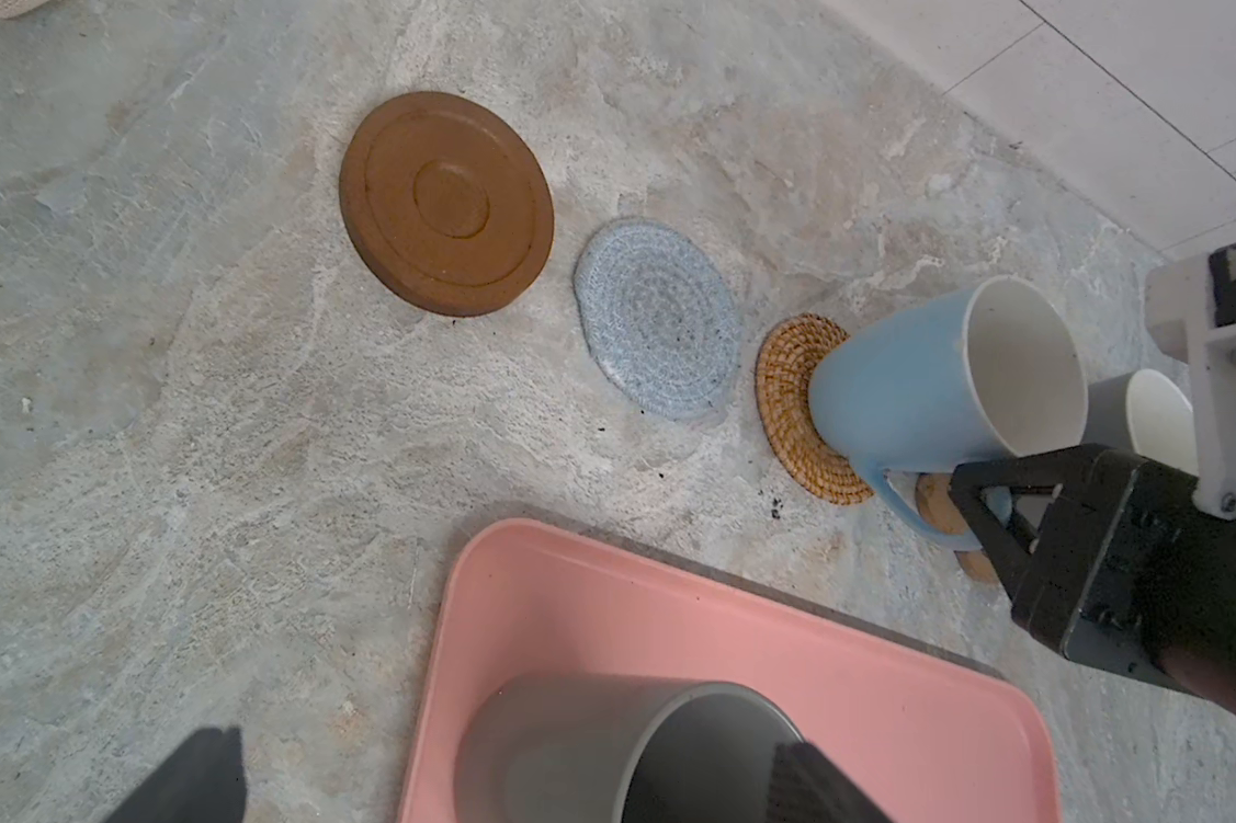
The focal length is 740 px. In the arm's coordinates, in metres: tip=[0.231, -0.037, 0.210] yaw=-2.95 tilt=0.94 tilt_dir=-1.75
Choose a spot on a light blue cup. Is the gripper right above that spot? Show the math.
Light blue cup: at (927, 384)
Spot straight below the gripper: (262, 687)
Offset right in the image ≈ 0.268 m
Offset up in the image ≈ 0.117 m
Image right, in the arm's axes = (cos(yaw), sin(yaw)) = (cos(-2.95), sin(-2.95)) = (-0.982, -0.190)
Image up, in the arm's axes = (-sin(yaw), cos(yaw)) = (0.190, -0.982)
Move = offset right × image right + offset up × image up = 0.268 × (-0.982, -0.190) + 0.117 × (0.190, -0.982) = (-0.241, -0.166) m
New position = tip + move = (0.231, -0.037) + (-0.241, -0.166) = (-0.010, -0.203) m
Length of the move = √((-0.241)² + (-0.166)²) = 0.293 m
Lined up (within 0.02 m)? 0.293 ≥ 0.02, so no
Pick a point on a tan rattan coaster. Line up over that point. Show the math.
Tan rattan coaster: at (786, 395)
Spot straight below the gripper: (262, 687)
Offset right in the image ≈ 0.269 m
Offset up in the image ≈ 0.136 m
Image right, in the arm's axes = (cos(yaw), sin(yaw)) = (cos(-2.95), sin(-2.95)) = (-0.982, -0.190)
Image up, in the arm's axes = (-sin(yaw), cos(yaw)) = (0.190, -0.982)
Move = offset right × image right + offset up × image up = 0.269 × (-0.982, -0.190) + 0.136 × (0.190, -0.982) = (-0.238, -0.185) m
New position = tip + move = (0.231, -0.037) + (-0.238, -0.185) = (-0.007, -0.222) m
Length of the move = √((-0.238)² + (-0.185)²) = 0.301 m
Lined up already (within 0.02 m)? 0.301 ≥ 0.02, so no
